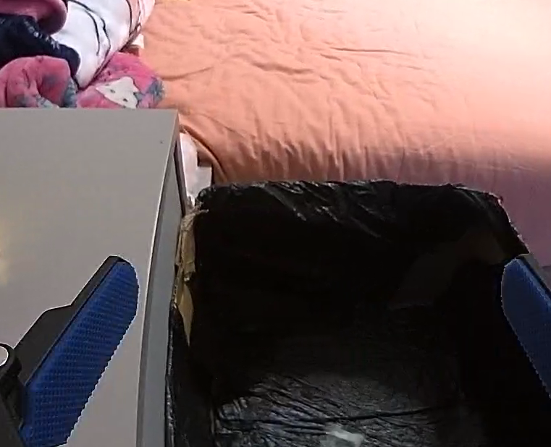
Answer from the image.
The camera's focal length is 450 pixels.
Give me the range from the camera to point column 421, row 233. Maybe 461 mm.
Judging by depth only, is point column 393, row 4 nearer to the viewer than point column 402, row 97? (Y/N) N.
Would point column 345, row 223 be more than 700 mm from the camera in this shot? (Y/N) N.
